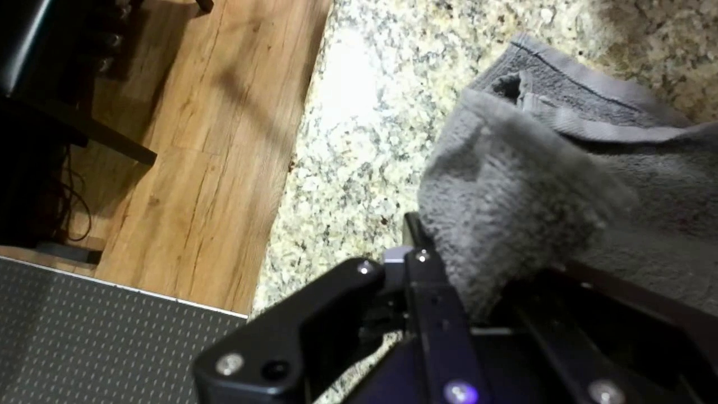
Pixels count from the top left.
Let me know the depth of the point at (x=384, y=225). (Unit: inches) 12.1 in
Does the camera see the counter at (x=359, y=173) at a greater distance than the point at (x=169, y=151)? No
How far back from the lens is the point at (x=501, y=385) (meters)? 0.082 m
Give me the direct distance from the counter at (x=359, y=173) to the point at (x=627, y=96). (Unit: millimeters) 197 mm
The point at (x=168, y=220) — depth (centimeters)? 121.9 cm
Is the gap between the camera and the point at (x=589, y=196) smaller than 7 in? Yes
